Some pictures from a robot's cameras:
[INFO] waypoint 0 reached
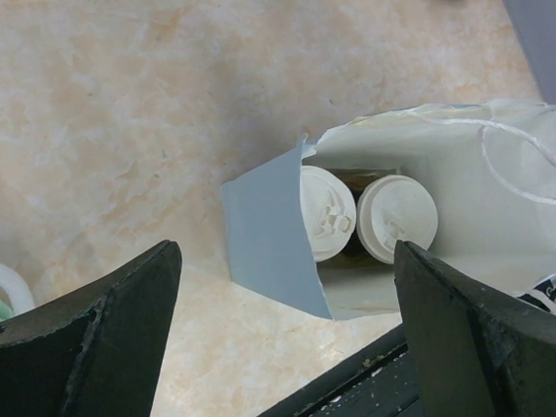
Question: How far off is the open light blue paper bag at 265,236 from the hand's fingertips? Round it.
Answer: ~19 cm

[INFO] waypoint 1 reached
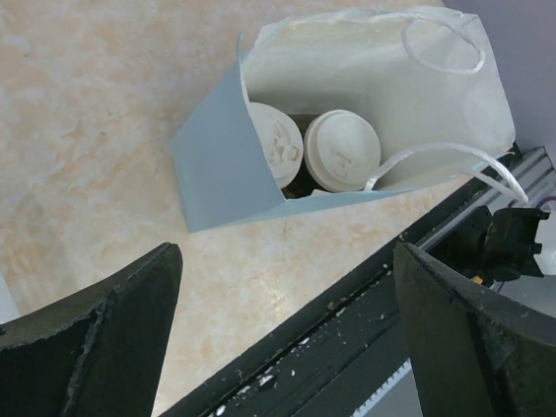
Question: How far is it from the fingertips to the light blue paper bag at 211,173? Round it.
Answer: ~23 cm

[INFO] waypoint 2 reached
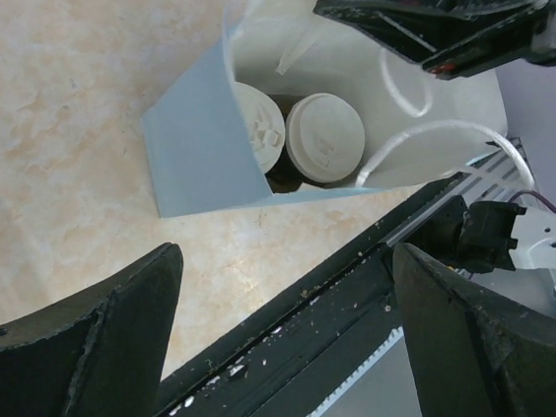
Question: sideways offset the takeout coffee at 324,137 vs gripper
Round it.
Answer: right 4 cm

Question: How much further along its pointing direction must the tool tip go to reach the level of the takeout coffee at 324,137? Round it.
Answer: ~24 cm

